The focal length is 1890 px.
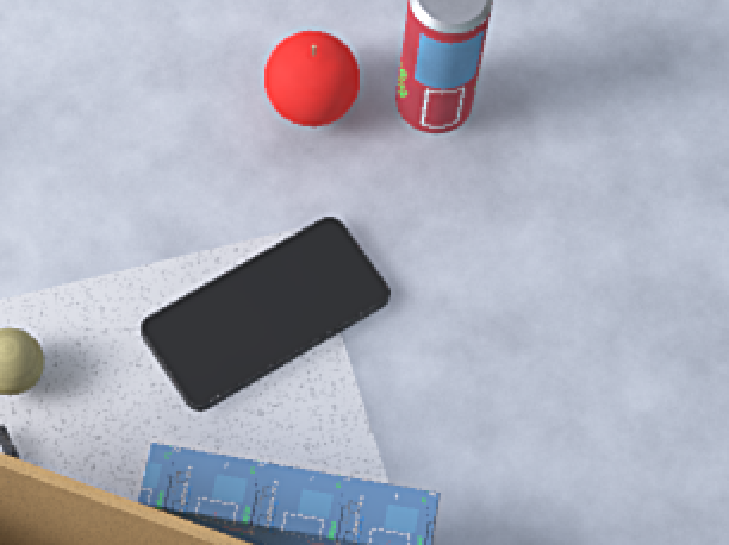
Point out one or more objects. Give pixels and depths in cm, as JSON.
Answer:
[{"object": "phone", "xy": [265, 312], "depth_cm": 122.8}, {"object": "box", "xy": [301, 515], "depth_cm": 108.8}, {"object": "ball", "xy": [10, 360], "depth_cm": 116.9}]

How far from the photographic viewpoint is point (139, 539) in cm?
103.4

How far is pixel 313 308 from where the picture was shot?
4.040 ft

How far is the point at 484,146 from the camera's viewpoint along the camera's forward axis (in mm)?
1302

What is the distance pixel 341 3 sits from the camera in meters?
1.346

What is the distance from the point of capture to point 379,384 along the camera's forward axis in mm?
1221

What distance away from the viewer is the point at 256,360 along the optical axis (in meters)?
1.213

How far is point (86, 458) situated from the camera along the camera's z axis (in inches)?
46.75

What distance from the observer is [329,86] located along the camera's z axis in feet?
4.117
